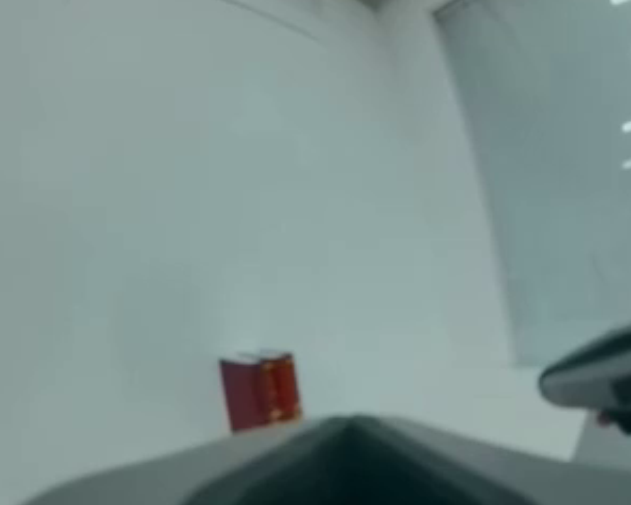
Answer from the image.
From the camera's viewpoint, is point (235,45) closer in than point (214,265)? No
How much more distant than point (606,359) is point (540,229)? By about 78.6 centimeters.
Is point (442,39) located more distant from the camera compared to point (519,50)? Yes
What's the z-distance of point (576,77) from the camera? 83.7 centimeters or so.
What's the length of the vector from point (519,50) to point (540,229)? Best guess: 71.0 centimeters.
